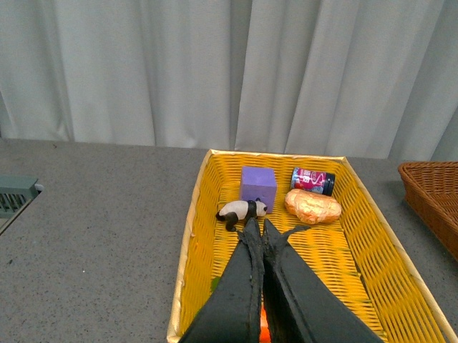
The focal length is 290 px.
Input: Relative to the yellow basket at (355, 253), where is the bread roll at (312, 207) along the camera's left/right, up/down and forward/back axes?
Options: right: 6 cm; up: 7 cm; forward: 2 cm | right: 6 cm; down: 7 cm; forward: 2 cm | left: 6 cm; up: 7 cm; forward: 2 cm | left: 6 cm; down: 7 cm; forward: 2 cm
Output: left: 6 cm; up: 7 cm; forward: 2 cm
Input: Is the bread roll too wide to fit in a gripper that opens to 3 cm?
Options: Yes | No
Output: Yes
